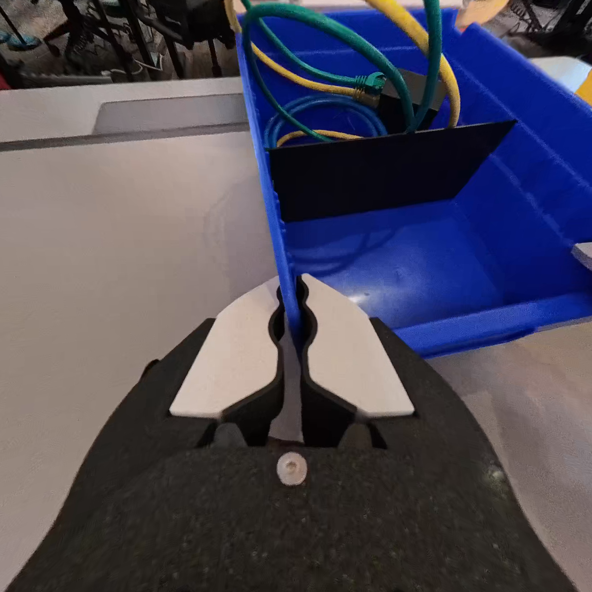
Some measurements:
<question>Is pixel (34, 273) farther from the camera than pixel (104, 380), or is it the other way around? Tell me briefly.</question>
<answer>I'd go with pixel (34, 273).</answer>
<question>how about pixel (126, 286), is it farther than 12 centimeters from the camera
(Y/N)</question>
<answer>Y</answer>
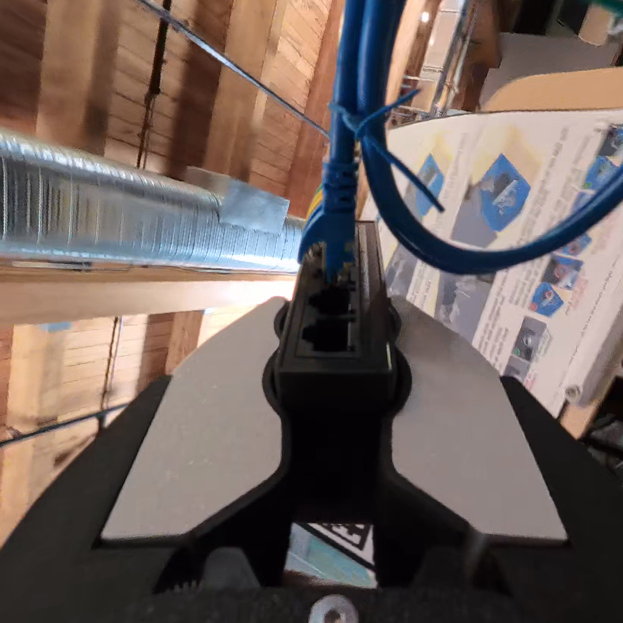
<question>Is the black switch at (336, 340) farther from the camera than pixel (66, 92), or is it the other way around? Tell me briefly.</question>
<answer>I'd go with pixel (66, 92).</answer>
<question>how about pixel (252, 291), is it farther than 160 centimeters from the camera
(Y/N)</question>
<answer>Y</answer>
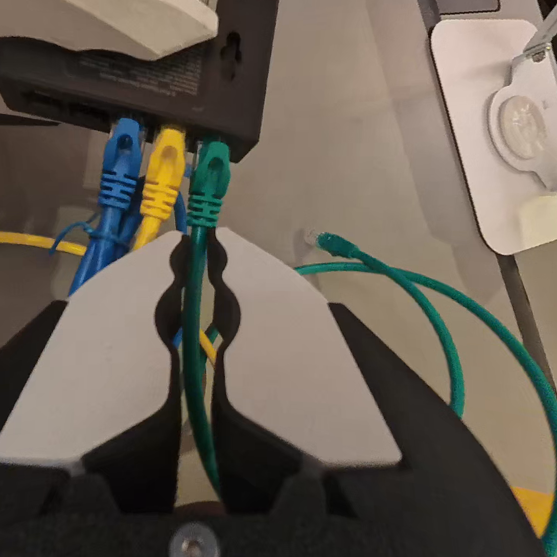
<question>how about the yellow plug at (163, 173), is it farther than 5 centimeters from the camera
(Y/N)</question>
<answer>Y</answer>
